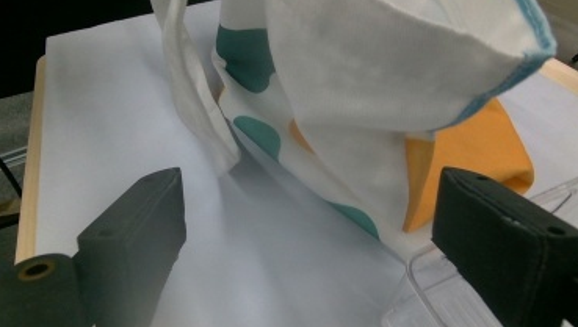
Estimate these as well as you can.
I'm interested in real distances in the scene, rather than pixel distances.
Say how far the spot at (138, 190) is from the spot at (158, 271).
About 2.0 cm, straight-line.
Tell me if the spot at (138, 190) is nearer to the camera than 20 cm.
Yes
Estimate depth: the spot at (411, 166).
I'd estimate 17.0 cm.
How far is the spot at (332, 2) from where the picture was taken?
Roughly 11.2 cm from the viewpoint.
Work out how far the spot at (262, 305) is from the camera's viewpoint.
Maybe 21.6 cm.
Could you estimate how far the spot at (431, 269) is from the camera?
Close to 22.5 cm.
